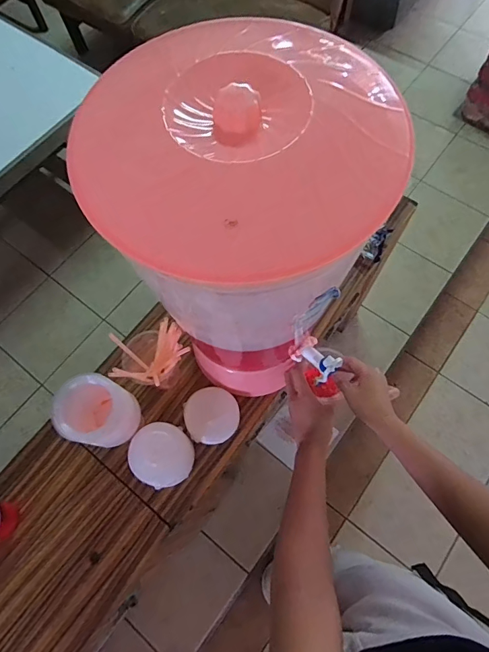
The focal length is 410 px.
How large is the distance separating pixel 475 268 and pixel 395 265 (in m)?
0.342

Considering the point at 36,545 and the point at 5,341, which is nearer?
the point at 36,545

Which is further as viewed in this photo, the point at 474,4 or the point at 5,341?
the point at 474,4

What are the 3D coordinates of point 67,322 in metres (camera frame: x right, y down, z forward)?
(-0.622, -0.013, 1.422)

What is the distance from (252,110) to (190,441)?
21.18 inches

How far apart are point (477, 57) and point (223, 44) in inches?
74.37

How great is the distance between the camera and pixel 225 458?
705 mm

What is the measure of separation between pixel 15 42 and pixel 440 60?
1.632m

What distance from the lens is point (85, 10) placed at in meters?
1.452

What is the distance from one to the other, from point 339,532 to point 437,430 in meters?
0.464

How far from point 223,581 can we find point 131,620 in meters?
0.257

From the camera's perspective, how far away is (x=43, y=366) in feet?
4.450

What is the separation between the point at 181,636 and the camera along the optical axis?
107.9 centimetres

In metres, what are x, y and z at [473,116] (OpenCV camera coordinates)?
(0.910, -0.835, 1.615)

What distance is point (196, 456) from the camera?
0.699 meters

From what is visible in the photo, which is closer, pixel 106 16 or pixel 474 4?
pixel 106 16

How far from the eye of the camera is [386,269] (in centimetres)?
143.8

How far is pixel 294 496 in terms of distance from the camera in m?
0.460

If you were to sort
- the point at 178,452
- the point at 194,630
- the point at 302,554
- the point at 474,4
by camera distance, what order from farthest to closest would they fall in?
1. the point at 474,4
2. the point at 194,630
3. the point at 178,452
4. the point at 302,554

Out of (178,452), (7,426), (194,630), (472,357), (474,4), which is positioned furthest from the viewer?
(474,4)

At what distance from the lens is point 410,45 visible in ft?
5.691

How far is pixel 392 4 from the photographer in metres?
1.632

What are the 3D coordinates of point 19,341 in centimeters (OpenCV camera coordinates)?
(-77.4, 5.5, 139.7)
